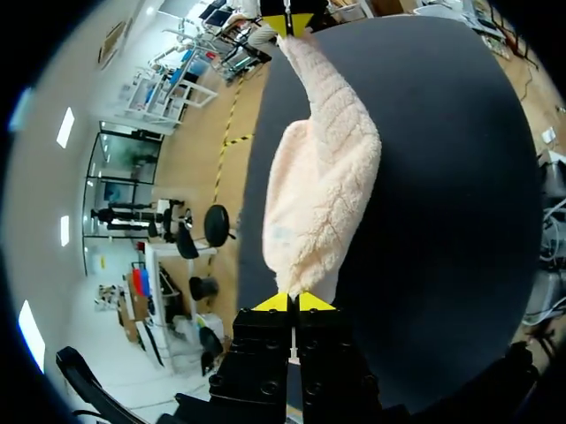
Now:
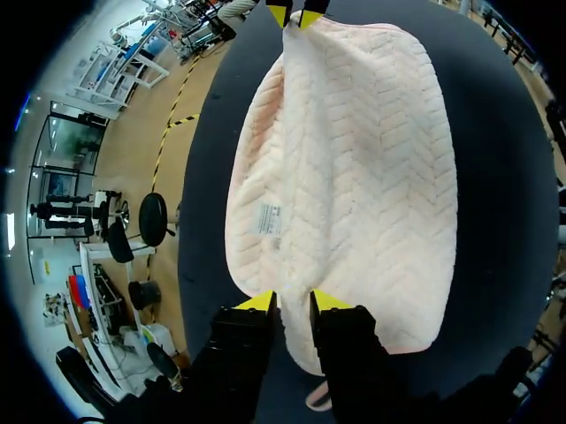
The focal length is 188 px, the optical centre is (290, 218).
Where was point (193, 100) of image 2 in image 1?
[244, 121]
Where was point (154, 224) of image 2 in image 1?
[216, 229]
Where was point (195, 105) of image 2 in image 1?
[247, 126]
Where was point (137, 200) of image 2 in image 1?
[200, 208]
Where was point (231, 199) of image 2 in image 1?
[266, 219]
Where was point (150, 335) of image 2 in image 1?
[203, 322]
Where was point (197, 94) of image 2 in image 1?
[247, 115]
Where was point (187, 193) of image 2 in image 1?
[244, 216]
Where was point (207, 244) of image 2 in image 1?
[255, 243]
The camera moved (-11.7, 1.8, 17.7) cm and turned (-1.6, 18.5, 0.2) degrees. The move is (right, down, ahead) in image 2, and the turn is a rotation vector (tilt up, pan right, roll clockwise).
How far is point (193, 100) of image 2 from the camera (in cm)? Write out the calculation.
Same point in image 1: (244, 121)
Lens distortion: too large to triangulate
Depth ≈ 126.0 cm
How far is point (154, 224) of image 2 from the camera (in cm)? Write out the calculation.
Same point in image 1: (216, 229)
Lens distortion: too large to triangulate
Depth ≈ 81.5 cm
